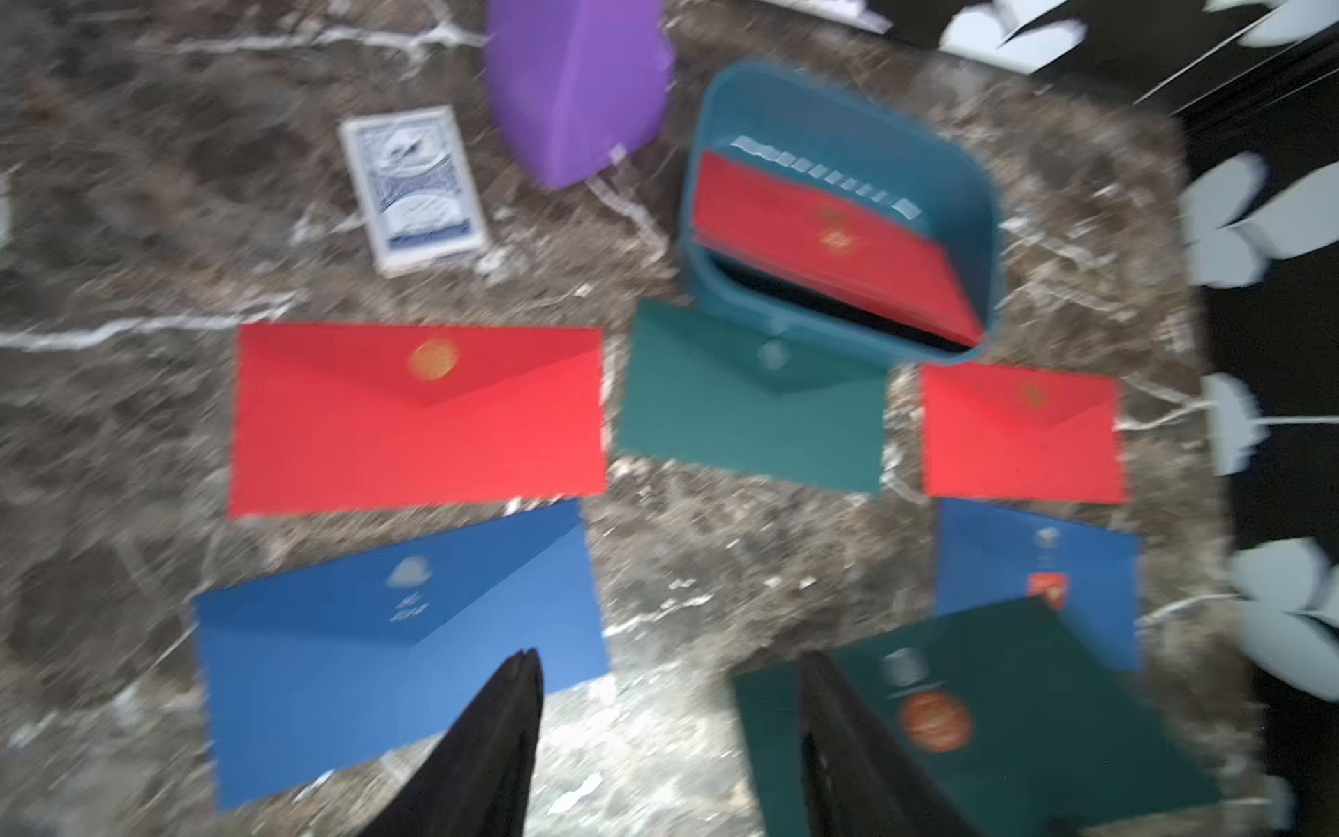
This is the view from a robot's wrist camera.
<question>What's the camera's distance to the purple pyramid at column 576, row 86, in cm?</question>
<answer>26.7 centimetres</answer>
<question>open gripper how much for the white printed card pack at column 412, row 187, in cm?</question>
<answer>7.0 centimetres</answer>
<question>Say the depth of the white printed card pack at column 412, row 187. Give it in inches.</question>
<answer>11.9 inches</answer>
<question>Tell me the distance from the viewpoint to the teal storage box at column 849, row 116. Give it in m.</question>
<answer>0.342 metres</answer>
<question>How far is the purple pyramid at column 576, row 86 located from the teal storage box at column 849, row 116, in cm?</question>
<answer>20.3 centimetres</answer>
